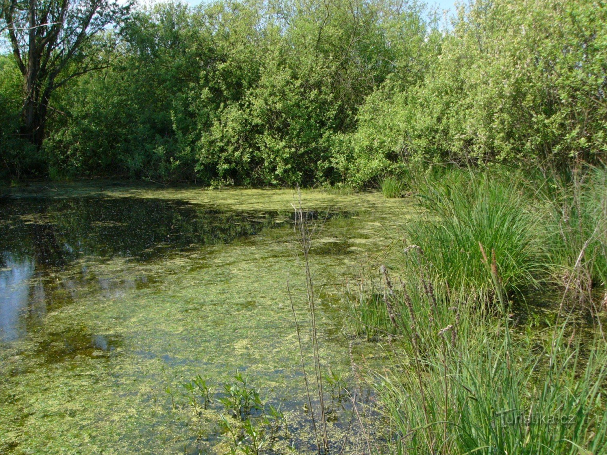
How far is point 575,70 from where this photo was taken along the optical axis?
491cm

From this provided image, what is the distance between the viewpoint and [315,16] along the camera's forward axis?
11169 mm

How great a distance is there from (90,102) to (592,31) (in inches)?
378

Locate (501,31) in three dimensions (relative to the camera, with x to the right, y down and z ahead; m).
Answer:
(2.14, -2.11, 6.10)

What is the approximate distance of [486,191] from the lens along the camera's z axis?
3404 mm

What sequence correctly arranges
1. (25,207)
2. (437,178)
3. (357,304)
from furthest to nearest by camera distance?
(25,207), (437,178), (357,304)

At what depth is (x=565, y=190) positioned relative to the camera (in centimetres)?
392

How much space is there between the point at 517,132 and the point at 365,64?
236 inches

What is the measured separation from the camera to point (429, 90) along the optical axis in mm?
8037

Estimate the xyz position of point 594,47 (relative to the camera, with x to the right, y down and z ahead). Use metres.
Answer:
(2.44, -1.51, 4.75)

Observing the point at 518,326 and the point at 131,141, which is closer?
the point at 518,326

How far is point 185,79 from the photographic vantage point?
11.8m

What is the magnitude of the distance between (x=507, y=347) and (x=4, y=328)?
3095mm

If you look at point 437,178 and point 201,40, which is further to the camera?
point 201,40

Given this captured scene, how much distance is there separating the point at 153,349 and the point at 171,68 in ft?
31.2

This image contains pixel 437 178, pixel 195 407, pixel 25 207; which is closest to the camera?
pixel 195 407

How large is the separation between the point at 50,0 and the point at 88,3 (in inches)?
29.1

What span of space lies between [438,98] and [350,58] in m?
3.77

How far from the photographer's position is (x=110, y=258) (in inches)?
199

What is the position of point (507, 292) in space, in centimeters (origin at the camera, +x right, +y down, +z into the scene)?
(125, 40, 346)

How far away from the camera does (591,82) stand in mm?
4628

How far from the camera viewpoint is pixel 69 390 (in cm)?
258

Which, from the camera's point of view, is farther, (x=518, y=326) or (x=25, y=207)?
(x=25, y=207)
